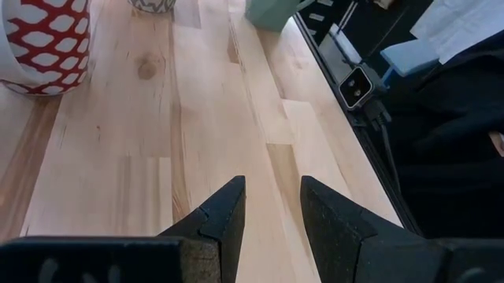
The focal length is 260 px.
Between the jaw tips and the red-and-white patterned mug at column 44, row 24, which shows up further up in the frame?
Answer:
The red-and-white patterned mug at column 44, row 24
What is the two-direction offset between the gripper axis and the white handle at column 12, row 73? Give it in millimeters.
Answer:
155 mm left, then 43 mm up
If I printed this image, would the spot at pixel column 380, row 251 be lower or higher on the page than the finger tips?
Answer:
Lower
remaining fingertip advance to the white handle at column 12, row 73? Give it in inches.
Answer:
2.4 in
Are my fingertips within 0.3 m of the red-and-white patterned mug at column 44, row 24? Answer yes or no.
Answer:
Yes
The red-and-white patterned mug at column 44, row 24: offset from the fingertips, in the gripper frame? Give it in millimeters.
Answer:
142 mm left, then 72 mm up, then 78 mm forward
